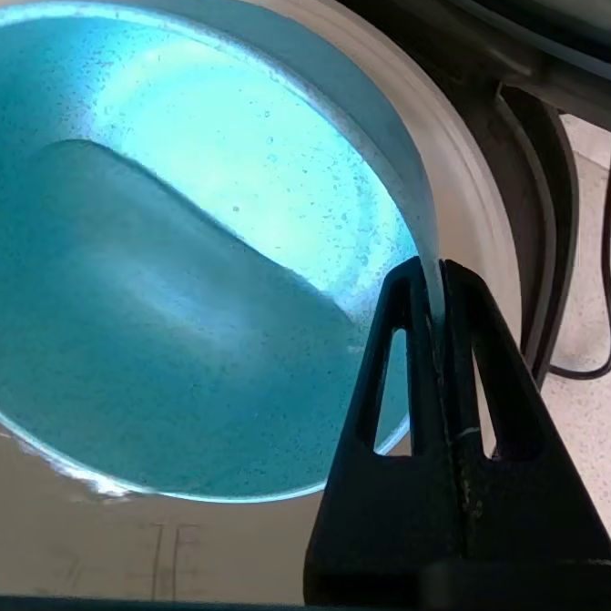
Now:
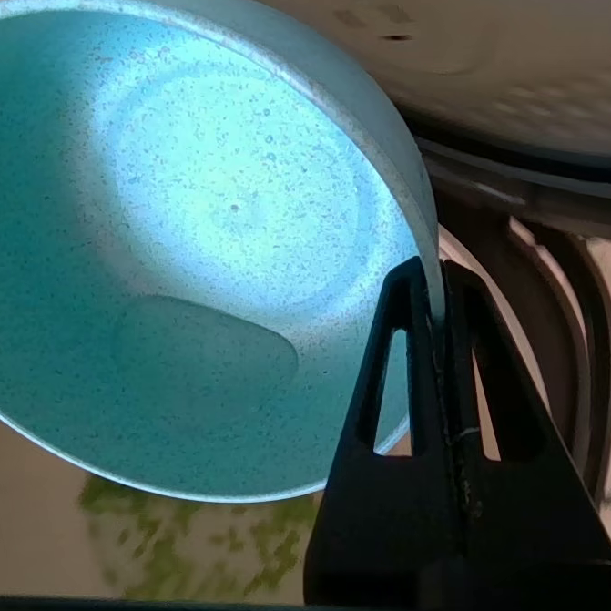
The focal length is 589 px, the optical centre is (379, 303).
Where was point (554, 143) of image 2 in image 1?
[593, 18]
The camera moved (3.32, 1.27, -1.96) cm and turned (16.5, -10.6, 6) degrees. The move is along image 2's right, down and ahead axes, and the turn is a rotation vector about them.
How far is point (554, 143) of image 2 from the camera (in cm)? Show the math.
Same point in image 1: (593, 18)
Lens distortion: small
Without the rotation = (593, 18) rotated by (-16.5, 10.6, -6) degrees = (675, 167)
Parallax in x = 675 - 554 = 121 px
Pixels from centre = 675 - 379 = 296 px
Depth = (focal length · move right - pixels from centre · move ahead) / parallax = (589 · 3.32 - 296 · (-1.96)) / 121 = (1955.48 - (-580.16)) / 121 = 2535.64 / 121 = 21.0 cm
